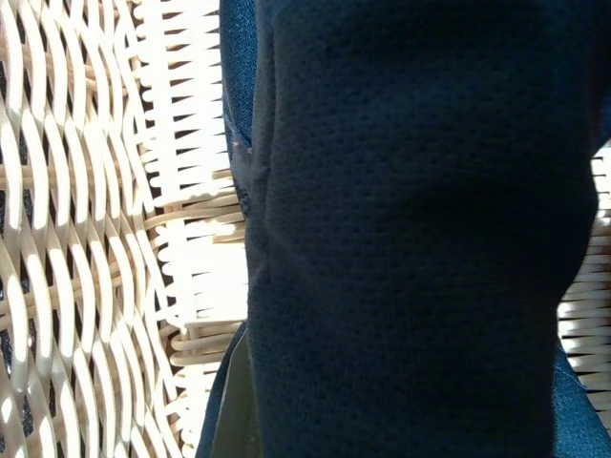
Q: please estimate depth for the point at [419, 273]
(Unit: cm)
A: The point at [419, 273] sits 5.7 centimeters from the camera.
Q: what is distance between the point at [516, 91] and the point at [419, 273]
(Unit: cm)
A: The estimated distance from the point at [419, 273] to the point at [516, 91] is 3.1 centimeters.
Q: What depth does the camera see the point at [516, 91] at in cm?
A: The estimated depth of the point at [516, 91] from the camera is 5.6 centimeters.
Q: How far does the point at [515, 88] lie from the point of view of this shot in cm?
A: The camera is separated from the point at [515, 88] by 5.6 centimeters.
